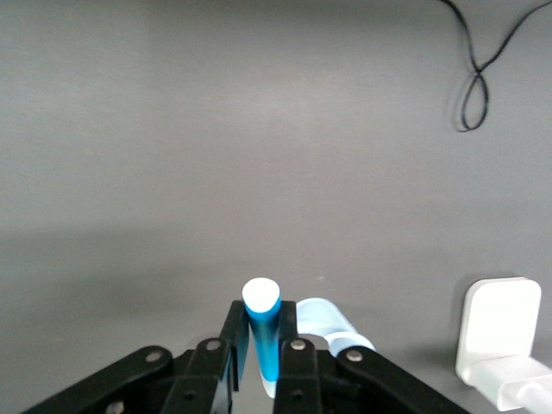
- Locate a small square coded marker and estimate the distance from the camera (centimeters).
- I can't tell, because I don't see any small square coded marker.
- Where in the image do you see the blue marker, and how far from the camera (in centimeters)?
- column 260, row 332, 14.7 cm
